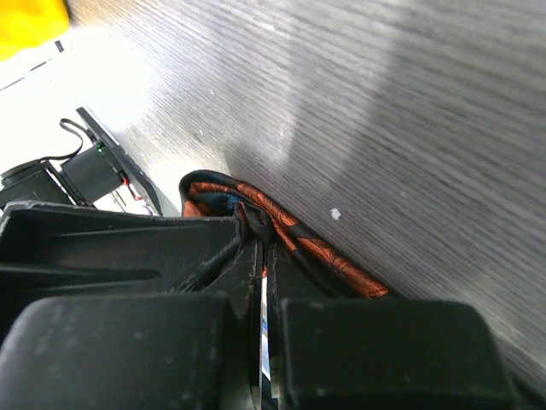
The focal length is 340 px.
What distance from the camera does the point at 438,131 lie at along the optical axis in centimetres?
6.1

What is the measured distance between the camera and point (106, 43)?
7.50 inches

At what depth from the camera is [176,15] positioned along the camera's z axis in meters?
0.110

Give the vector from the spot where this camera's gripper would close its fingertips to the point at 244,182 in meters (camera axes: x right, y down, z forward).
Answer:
(-0.011, -0.028, 0.000)

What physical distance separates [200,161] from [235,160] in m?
0.046

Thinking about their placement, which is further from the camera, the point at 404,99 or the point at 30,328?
the point at 404,99

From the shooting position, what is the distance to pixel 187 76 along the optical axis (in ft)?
0.429

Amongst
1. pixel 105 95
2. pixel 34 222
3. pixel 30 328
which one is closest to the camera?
pixel 30 328

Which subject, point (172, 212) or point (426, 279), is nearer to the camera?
point (426, 279)

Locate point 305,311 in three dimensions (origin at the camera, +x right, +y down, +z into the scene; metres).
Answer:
(0.004, 0.012, 0.039)

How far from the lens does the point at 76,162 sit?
41.1cm

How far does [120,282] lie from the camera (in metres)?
0.118

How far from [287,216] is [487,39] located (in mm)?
93

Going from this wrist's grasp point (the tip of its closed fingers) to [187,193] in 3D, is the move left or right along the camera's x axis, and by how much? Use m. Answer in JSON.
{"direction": "left", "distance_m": 0.041}

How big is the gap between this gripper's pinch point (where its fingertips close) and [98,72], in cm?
20.2

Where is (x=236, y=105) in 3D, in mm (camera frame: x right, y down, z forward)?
(-13, -34, 113)

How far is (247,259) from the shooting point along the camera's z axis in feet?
0.361

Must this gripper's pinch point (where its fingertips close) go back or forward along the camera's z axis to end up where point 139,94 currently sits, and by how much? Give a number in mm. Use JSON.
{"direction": "forward", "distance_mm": 50}

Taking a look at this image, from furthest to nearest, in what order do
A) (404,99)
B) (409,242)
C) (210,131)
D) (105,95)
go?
(105,95)
(210,131)
(409,242)
(404,99)

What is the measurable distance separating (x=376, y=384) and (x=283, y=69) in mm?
74

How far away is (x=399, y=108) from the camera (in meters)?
0.064

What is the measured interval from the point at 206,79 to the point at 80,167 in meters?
0.360

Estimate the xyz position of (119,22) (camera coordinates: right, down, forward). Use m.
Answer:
(-0.071, -0.084, 0.153)

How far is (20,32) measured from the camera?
19.2cm

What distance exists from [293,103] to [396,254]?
5.0 cm

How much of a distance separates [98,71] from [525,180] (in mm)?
279

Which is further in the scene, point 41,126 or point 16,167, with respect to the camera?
point 41,126
